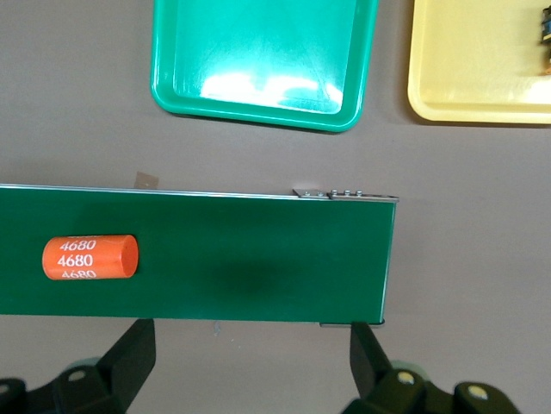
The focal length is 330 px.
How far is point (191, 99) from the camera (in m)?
0.407
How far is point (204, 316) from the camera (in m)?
0.389
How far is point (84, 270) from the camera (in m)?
0.340
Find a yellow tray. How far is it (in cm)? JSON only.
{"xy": [479, 60], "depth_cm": 41.5}
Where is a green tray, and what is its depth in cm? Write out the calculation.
Position in the image: (281, 62)
Edge pixels: (151, 65), (368, 65)
Span in pixels = 368 - 151 = 217 px
Physical span ~ 25.3 cm
Distance from the camera = focal length * physical span / span in pixels = 330 * 25.3 / 217 = 38.5 cm
